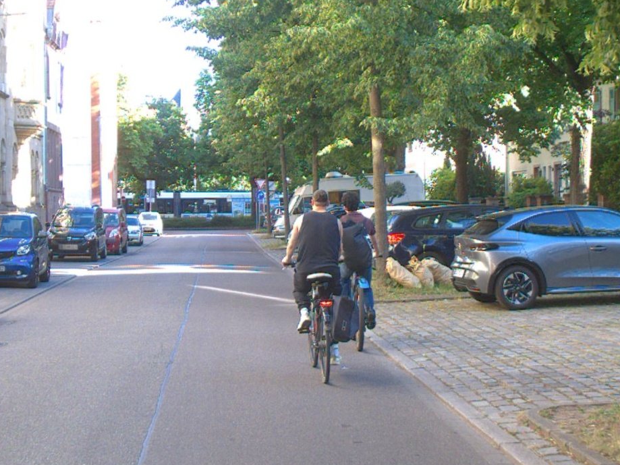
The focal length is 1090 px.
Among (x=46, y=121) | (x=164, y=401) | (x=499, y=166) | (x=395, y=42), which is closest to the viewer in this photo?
(x=164, y=401)

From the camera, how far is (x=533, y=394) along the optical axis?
9.42m

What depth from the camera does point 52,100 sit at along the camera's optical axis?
1937 inches

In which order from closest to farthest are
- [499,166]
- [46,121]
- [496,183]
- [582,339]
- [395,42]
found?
[582,339] < [395,42] < [46,121] < [496,183] < [499,166]

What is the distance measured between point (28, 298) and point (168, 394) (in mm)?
12255

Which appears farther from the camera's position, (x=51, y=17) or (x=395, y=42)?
(x=51, y=17)

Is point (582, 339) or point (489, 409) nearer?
point (489, 409)

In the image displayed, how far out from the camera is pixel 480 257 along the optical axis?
16.4m

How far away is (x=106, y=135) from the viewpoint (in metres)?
73.1

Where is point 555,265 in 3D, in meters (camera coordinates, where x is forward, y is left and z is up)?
(16.29, -3.60, -0.45)

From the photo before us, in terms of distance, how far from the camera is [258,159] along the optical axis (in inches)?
2350

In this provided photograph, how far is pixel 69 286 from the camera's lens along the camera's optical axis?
24511mm

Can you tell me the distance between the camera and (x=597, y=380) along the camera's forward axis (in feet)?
32.5

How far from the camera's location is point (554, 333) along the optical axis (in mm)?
13362

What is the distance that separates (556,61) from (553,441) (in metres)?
26.1

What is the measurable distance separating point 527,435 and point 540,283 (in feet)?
28.5

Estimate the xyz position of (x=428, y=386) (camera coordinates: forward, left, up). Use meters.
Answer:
(10.27, -1.10, -1.36)

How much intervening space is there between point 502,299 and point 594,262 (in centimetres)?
146

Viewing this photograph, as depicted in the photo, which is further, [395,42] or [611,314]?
[395,42]

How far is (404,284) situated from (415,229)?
2546 mm

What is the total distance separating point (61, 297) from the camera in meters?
21.4

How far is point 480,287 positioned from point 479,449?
9.06m

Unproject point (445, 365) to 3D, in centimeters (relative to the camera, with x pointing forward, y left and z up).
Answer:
(1130, -138, -130)
